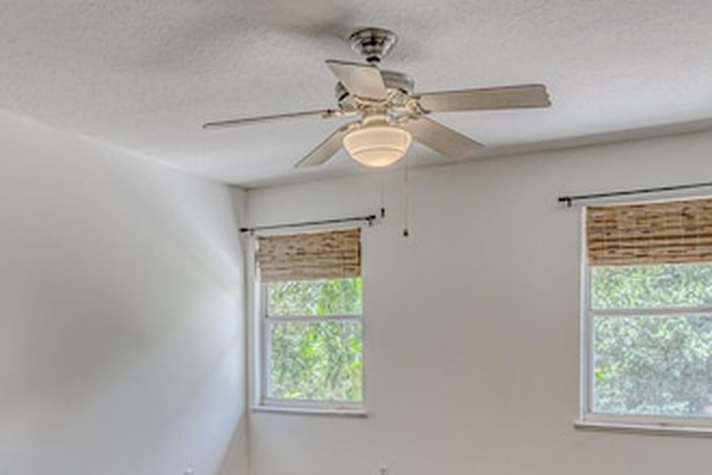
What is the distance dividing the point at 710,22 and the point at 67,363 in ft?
11.6

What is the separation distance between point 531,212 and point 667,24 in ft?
5.91

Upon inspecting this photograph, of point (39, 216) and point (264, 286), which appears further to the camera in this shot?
point (264, 286)

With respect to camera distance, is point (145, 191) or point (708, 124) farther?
point (145, 191)

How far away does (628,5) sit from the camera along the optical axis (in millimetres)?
2417

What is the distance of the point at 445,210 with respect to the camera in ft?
14.8

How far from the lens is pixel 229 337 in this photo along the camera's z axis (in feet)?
16.3

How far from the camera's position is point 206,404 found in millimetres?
4661

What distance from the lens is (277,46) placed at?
8.97ft

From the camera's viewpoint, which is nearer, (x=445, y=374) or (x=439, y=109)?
(x=439, y=109)

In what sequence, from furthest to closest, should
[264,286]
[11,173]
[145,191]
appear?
[264,286]
[145,191]
[11,173]

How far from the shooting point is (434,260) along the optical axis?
14.9ft

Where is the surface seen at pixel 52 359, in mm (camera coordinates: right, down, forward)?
(-1684, 688, 3637)

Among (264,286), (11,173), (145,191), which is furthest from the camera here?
(264,286)

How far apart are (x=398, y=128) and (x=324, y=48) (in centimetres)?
51

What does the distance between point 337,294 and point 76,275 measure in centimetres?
187

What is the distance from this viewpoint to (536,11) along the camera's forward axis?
8.08 ft

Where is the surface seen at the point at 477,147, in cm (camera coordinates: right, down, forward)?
(52, -37, 284)

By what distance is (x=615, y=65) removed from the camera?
294 cm

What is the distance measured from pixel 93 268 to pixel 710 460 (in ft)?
12.3

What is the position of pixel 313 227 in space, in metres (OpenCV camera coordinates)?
(-0.32, -0.06, 5.03)

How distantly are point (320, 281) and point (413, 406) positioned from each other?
1204mm

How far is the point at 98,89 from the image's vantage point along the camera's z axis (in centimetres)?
321
